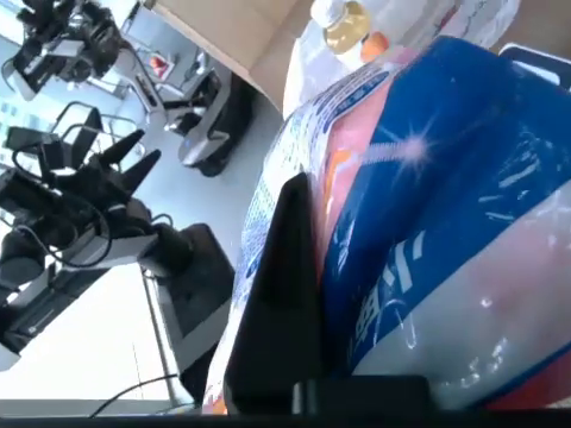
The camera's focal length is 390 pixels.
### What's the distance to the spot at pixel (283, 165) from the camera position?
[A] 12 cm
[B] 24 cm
A

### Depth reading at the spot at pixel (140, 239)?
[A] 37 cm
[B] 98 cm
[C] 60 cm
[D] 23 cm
C

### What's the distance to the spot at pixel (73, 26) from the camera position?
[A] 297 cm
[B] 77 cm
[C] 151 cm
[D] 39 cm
C

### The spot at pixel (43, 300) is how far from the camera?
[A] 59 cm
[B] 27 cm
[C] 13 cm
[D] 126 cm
A

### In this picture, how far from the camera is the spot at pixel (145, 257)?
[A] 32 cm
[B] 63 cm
B

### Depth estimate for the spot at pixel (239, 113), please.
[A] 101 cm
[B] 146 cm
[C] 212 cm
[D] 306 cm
C

